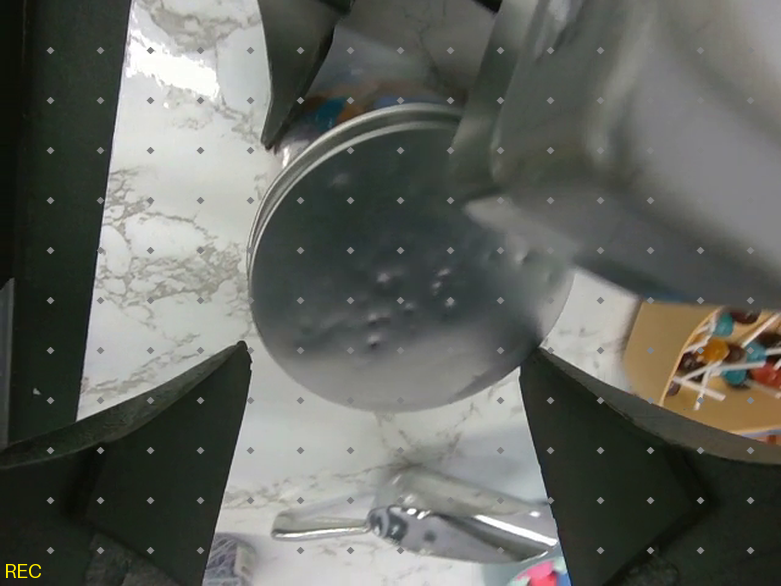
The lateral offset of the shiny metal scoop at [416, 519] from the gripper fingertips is 19 mm right.
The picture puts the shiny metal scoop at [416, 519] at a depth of 288 mm.
